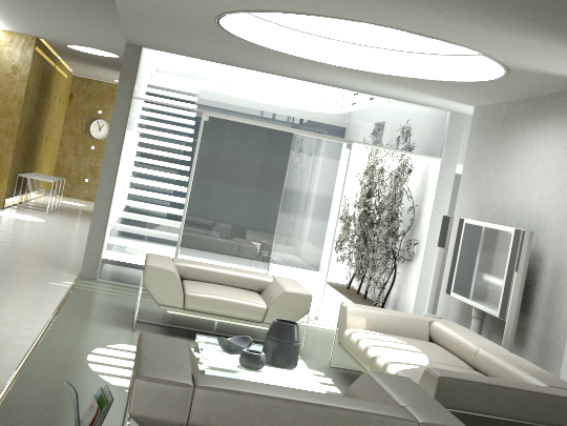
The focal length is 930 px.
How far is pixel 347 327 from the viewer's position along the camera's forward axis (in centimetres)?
772

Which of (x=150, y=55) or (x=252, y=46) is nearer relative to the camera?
(x=252, y=46)

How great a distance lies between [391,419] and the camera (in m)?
4.04

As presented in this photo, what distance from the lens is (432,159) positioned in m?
11.5

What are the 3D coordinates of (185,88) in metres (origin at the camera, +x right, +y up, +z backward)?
(-1.13, 1.43, -10.63)

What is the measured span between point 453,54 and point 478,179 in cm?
168

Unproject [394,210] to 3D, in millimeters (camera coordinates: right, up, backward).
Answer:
(1516, 33, -12777)

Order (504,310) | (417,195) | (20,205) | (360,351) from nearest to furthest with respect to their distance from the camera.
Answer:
(360,351)
(504,310)
(417,195)
(20,205)

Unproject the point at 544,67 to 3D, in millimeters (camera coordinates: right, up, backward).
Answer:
(1978, 1099, -7024)

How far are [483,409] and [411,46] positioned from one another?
14.3 ft

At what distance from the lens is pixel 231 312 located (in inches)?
317

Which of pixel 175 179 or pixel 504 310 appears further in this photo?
pixel 175 179

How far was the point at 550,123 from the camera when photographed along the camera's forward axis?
8164mm

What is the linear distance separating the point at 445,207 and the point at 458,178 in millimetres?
450

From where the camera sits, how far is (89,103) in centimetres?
2523

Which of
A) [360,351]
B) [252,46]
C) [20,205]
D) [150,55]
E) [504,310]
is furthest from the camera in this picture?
[20,205]

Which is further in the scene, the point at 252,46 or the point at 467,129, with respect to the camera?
the point at 467,129

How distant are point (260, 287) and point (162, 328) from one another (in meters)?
1.05

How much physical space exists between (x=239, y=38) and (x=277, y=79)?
2322 mm

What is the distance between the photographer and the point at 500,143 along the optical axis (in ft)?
30.5

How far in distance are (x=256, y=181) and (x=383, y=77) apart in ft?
7.30

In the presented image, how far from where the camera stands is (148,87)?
34.7 ft

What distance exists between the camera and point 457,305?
382 inches
